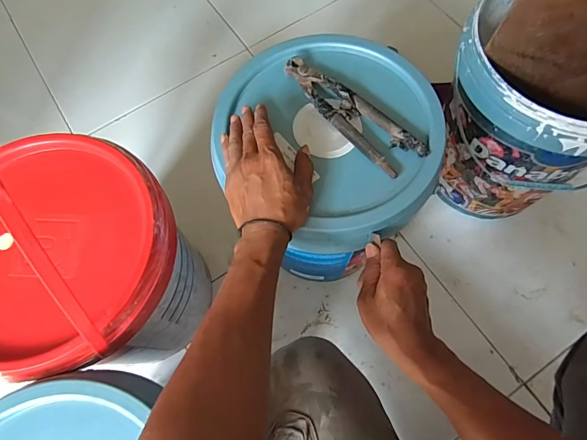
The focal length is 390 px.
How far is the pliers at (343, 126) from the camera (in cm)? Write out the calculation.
Edge pixels: (288, 59), (421, 157)
Actual span across the view ≈ 21.9 cm
Span in the image = √((421 − 288)² + (157 − 59)²) = 165 px
Depth = focal length × actual span ÷ span in the image = 390 × 21.9 ÷ 165 = 51.8 cm
